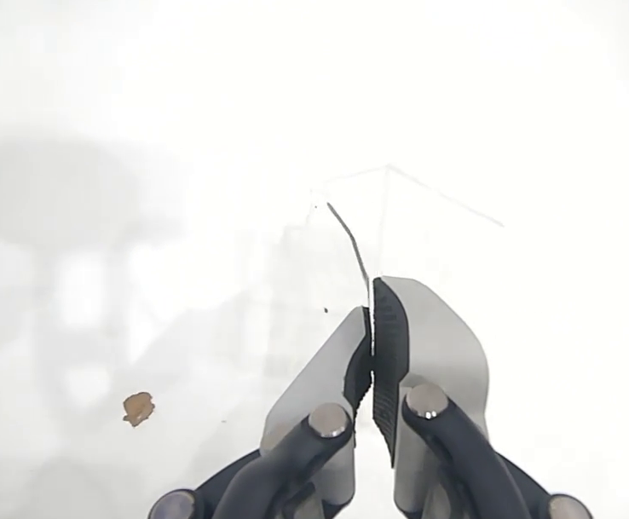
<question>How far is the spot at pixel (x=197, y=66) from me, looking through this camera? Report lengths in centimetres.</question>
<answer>I'd say 20.1 cm.</answer>
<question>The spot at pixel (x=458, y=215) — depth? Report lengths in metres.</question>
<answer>The spot at pixel (x=458, y=215) sits about 0.248 m away.</answer>
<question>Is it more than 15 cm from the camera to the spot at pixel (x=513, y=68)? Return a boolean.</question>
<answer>true</answer>
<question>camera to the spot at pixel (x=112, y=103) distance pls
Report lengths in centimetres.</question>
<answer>Approximately 18.9 cm.</answer>
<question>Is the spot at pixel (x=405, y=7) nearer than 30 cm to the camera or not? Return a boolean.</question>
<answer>true</answer>
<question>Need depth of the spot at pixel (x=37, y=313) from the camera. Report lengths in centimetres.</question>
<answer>Looks like 17.6 cm.</answer>
